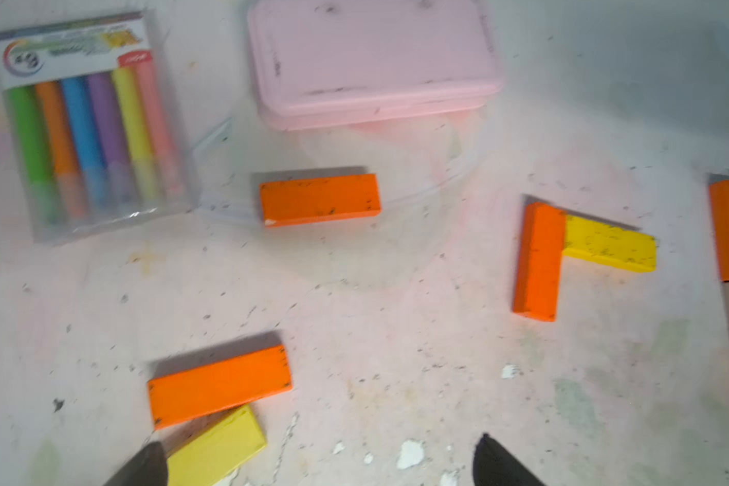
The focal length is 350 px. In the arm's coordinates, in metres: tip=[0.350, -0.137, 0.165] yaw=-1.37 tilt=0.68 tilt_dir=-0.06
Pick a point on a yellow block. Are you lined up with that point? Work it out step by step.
Yellow block: pixel (233, 441)
Going straight down, the gripper lands at: (276, 370)
Error right in the image ≈ -0.026 m
Error up in the image ≈ -0.039 m
Image right, in the arm's axes = (cos(yaw), sin(yaw)) = (cos(-1.37), sin(-1.37)) = (0.199, -0.980)
Image up, in the arm's axes = (-sin(yaw), cos(yaw)) = (0.980, 0.199)
Move = error right × image right + error up × image up = -0.026 × (0.199, -0.980) + (-0.039) × (0.980, 0.199) = (-0.043, 0.018) m
Target = tip + move = (0.350, -0.137) + (-0.043, 0.018) = (0.307, -0.119) m
Length of the move = √((-0.043)² + 0.018²) = 0.047 m
Lined up (within 0.02 m)? 0.047 ≥ 0.02, so no
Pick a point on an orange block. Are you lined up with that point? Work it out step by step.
Orange block: pixel (208, 389)
Going straight down, the gripper lands at: (276, 370)
Error right in the image ≈ -0.043 m
Error up in the image ≈ -0.010 m
Image right, in the arm's axes = (cos(yaw), sin(yaw)) = (cos(-1.37), sin(-1.37)) = (0.199, -0.980)
Image up, in the arm's axes = (-sin(yaw), cos(yaw)) = (0.980, 0.199)
Move = error right × image right + error up × image up = -0.043 × (0.199, -0.980) + (-0.010) × (0.980, 0.199) = (-0.018, 0.040) m
Target = tip + move = (0.350, -0.137) + (-0.018, 0.040) = (0.332, -0.097) m
Length of the move = √((-0.018)² + 0.040²) = 0.044 m
Lined up (within 0.02 m)? 0.044 ≥ 0.02, so no
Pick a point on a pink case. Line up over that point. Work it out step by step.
Pink case: pixel (359, 57)
Going straight down, the gripper lands at: (276, 370)
Error right in the image ≈ 0.054 m
Error up in the image ≈ 0.206 m
Image right, in the arm's axes = (cos(yaw), sin(yaw)) = (cos(-1.37), sin(-1.37)) = (0.199, -0.980)
Image up, in the arm's axes = (-sin(yaw), cos(yaw)) = (0.980, 0.199)
Move = error right × image right + error up × image up = 0.054 × (0.199, -0.980) + 0.206 × (0.980, 0.199) = (0.213, -0.012) m
Target = tip + move = (0.350, -0.137) + (0.213, -0.012) = (0.563, -0.149) m
Length of the move = √(0.213² + (-0.012)²) = 0.213 m
Already lined up (within 0.02 m)? 0.213 ≥ 0.02, so no
